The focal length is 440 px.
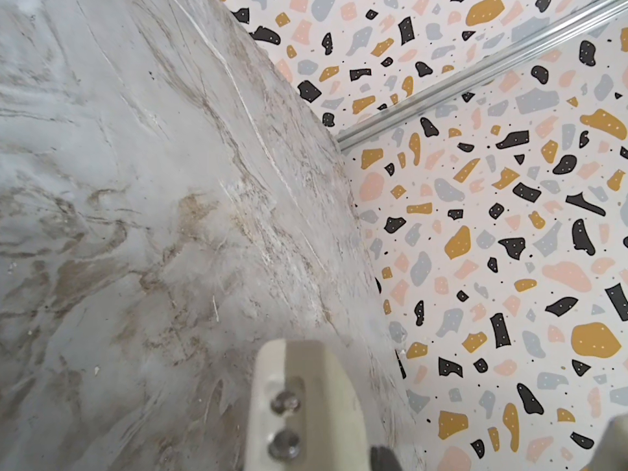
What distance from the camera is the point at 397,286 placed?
2.736ft

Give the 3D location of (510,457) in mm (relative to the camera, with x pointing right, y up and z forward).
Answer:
(312, -328, 697)

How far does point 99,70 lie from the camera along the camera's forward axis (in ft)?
0.952

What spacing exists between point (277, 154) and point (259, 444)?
488 millimetres

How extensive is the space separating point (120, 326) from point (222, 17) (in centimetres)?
41.8

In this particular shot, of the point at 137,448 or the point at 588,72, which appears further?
the point at 588,72

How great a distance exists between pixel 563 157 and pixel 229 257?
2.204ft

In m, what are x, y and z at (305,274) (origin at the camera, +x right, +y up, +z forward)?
(-0.010, -0.041, 0.491)

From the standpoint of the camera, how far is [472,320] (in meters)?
0.769

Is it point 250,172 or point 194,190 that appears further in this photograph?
point 250,172

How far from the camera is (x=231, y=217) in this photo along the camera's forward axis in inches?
15.14

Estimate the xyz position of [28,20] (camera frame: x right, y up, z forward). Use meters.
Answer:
(-0.164, 0.116, 0.249)

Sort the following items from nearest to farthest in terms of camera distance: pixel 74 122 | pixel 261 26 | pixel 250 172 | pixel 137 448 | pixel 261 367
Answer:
pixel 261 367 < pixel 137 448 < pixel 74 122 < pixel 250 172 < pixel 261 26

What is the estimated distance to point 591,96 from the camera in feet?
2.532

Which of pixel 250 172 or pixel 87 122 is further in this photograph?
pixel 250 172

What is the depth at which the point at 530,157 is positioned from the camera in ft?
2.596

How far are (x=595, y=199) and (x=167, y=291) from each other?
73.8cm

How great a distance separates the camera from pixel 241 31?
0.578m

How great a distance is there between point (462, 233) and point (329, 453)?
2.599 ft

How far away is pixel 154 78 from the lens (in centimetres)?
34.6

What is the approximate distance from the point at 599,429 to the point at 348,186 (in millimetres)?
544

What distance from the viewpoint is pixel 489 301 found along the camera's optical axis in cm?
76.5

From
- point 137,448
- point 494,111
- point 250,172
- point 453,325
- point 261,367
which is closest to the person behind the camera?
point 261,367
